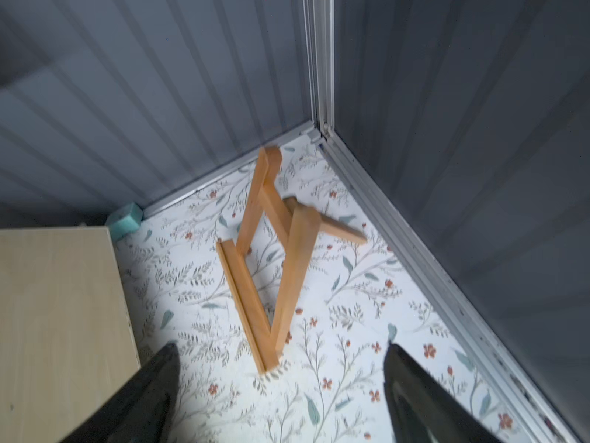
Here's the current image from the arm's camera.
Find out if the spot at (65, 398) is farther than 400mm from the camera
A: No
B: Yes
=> A
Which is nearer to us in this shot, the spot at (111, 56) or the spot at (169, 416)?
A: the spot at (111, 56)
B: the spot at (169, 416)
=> B
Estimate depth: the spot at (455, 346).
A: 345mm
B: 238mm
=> A
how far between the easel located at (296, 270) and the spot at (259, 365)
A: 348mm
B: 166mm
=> B
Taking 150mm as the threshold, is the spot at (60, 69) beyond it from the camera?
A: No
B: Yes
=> B
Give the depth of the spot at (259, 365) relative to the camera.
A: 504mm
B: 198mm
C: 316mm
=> C
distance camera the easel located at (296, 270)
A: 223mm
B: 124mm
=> A
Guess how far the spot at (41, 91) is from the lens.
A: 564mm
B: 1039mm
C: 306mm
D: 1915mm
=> C
